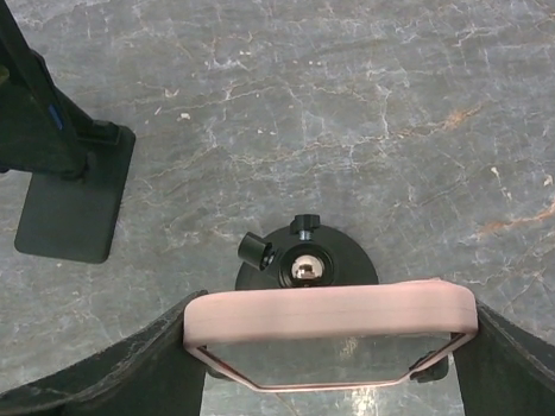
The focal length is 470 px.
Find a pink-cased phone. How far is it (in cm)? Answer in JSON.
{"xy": [428, 306], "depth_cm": 11.7}
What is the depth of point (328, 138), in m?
0.393
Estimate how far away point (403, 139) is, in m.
0.397
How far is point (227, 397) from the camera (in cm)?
35.2
